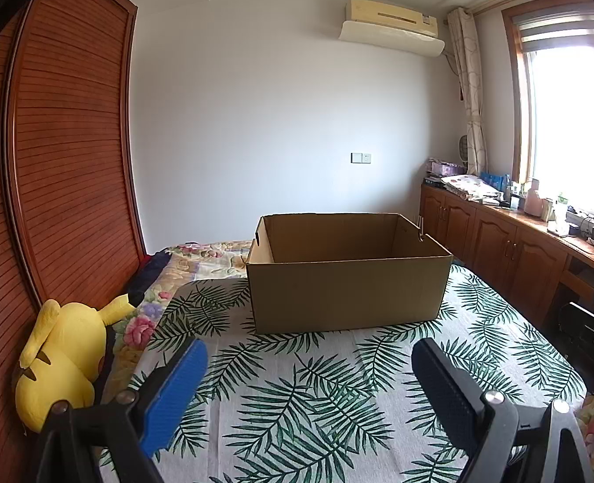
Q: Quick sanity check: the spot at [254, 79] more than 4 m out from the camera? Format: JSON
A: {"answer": false}
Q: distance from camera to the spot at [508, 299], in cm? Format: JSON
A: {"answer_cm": 121.3}
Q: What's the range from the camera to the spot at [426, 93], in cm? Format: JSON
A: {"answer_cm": 193.5}
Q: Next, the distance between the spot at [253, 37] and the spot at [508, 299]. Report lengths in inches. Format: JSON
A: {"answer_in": 101.7}
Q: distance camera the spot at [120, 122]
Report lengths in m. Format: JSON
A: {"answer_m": 0.954}
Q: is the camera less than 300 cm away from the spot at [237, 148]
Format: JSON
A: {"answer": true}
